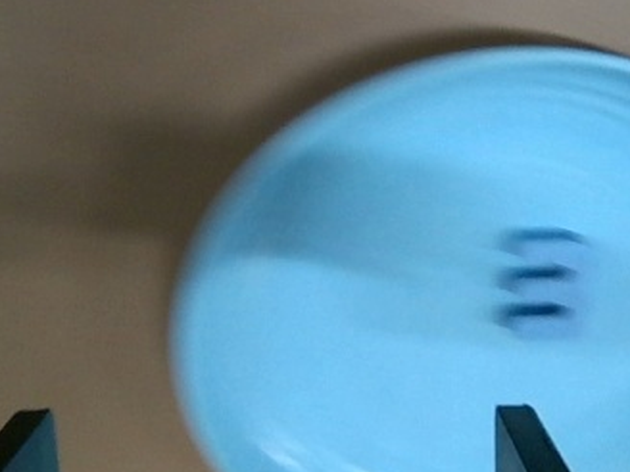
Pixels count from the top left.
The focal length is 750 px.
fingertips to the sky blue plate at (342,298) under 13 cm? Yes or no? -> Yes.
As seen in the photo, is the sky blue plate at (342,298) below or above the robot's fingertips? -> Above.
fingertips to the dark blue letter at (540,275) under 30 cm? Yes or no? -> Yes.
